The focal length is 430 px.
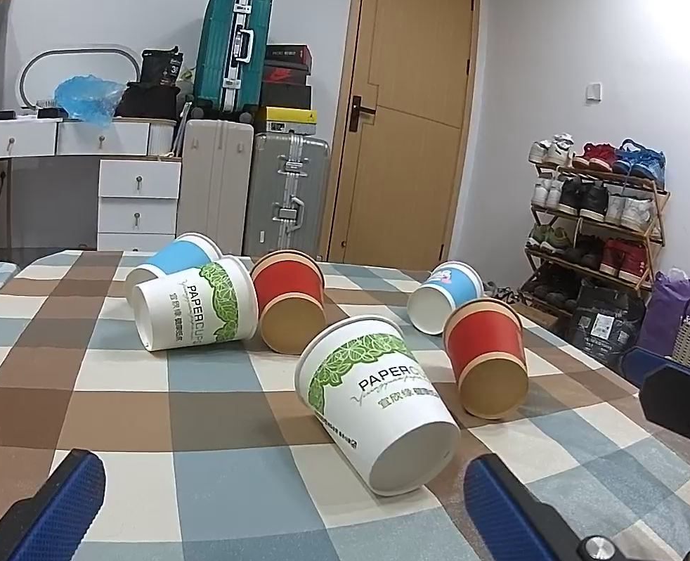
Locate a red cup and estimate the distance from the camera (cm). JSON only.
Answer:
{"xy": [291, 302], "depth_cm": 34.2}

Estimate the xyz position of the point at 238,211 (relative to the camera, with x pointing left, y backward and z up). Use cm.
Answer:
(46.9, -188.5, 31.4)

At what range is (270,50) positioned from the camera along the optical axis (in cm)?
197.0

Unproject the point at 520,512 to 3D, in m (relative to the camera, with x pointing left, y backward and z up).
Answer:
(-0.041, -0.080, -0.049)

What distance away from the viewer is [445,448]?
0.680 ft

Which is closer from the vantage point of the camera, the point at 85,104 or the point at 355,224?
the point at 85,104

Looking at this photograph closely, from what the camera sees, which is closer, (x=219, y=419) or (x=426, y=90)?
(x=219, y=419)

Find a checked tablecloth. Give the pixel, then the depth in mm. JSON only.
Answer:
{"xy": [225, 541], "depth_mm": 158}

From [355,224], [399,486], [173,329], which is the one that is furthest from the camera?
[355,224]

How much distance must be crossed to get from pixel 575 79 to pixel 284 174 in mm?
1911

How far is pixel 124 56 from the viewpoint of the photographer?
72.98 inches

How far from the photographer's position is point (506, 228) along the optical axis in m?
2.75

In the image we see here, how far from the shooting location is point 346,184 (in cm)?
268.1

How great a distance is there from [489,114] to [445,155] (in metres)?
0.50

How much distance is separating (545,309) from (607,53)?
5.275 ft

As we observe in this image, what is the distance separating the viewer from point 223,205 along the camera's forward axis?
1851 mm

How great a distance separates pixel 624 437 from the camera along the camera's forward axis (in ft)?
0.97

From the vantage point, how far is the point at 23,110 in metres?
1.54

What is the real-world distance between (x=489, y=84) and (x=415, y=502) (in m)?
3.36
